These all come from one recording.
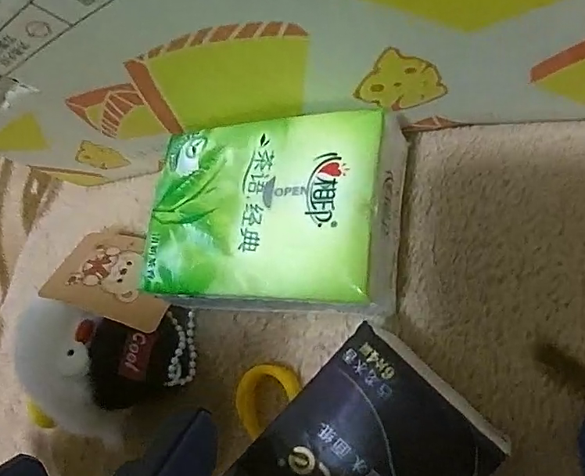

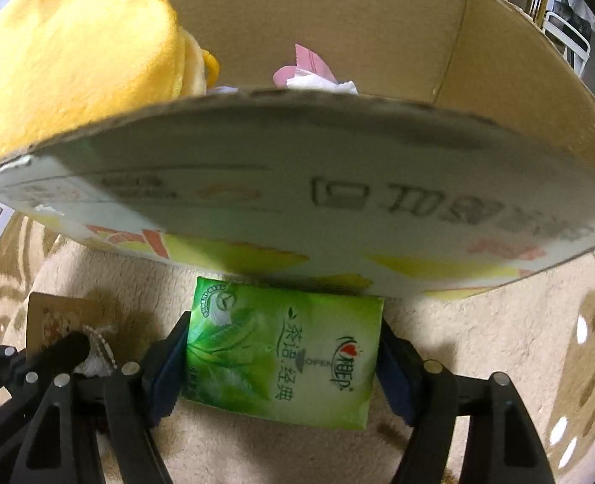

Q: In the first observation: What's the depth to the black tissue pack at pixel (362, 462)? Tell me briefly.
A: Roughly 10.2 centimetres.
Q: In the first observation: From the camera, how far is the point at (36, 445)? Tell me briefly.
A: Around 19.7 centimetres.
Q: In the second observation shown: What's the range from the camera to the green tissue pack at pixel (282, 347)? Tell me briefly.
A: Roughly 8.6 centimetres.
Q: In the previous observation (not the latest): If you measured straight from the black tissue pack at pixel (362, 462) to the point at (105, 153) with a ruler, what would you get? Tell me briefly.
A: roughly 14.5 centimetres
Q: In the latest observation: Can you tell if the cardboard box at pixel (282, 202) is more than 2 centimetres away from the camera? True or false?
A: true
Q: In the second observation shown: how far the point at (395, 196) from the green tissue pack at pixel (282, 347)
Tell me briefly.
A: Estimated: 7.1 centimetres.
